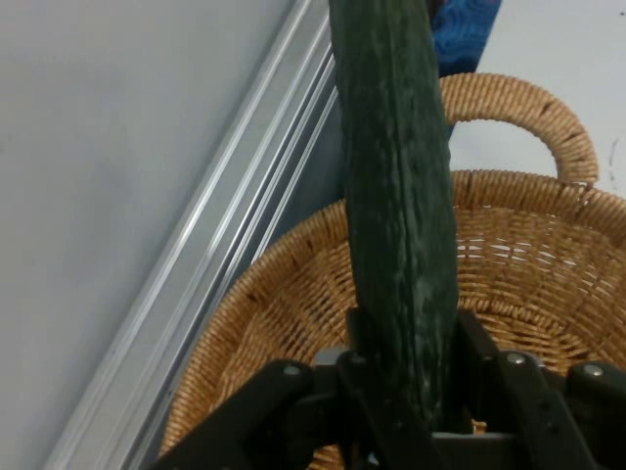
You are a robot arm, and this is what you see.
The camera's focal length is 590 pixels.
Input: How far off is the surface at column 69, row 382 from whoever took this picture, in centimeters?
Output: 38.7
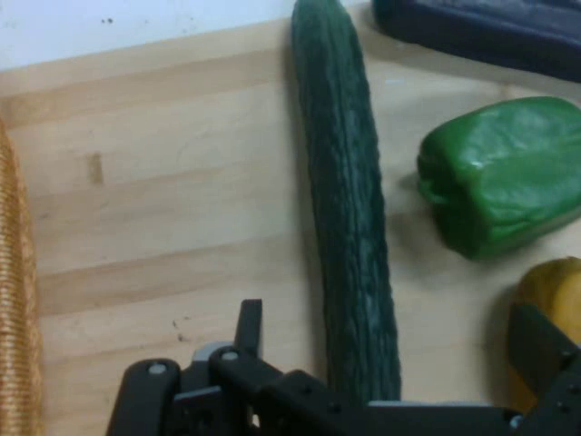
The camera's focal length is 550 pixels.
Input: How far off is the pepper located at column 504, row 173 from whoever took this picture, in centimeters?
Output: 25.6
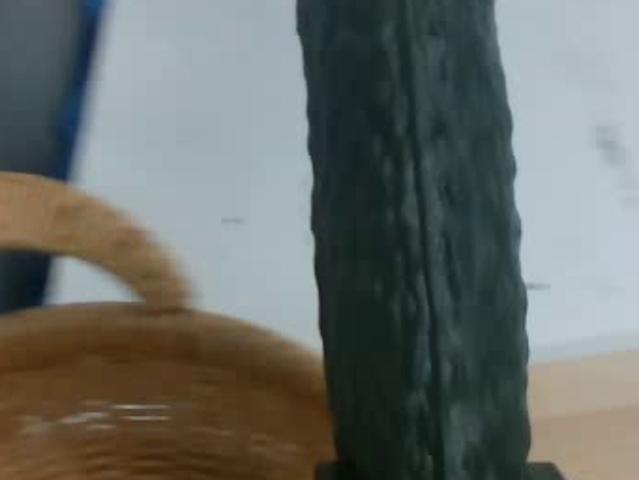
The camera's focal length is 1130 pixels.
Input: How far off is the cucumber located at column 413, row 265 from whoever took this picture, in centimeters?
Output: 14.8
